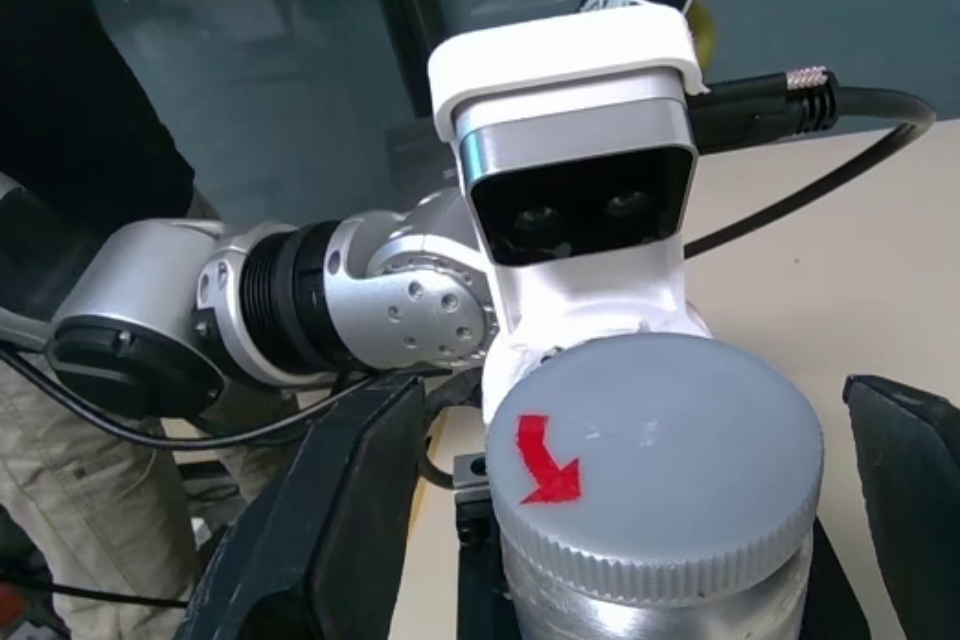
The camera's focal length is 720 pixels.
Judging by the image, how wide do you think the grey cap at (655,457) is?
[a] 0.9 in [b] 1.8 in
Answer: [b]
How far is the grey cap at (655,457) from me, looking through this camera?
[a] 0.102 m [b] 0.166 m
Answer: [a]
